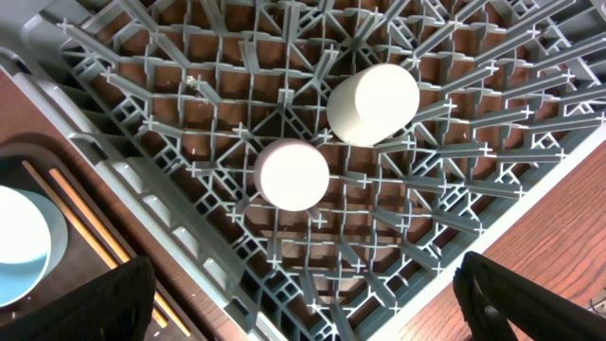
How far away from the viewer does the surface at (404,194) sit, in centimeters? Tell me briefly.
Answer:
From the lens, the surface at (404,194) is about 35.6 centimeters away.
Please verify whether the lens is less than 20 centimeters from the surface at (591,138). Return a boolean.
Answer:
False
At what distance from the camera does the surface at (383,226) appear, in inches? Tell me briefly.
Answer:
Along the camera's viewing axis, the surface at (383,226) is 14.4 inches out.
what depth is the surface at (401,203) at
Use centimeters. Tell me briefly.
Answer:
The distance from the camera to the surface at (401,203) is 36.3 centimeters.
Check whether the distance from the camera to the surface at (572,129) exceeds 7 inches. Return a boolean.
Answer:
True
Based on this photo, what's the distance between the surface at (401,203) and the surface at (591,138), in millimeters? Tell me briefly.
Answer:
The surface at (591,138) lies at a distance from the surface at (401,203) of about 237 millimeters.
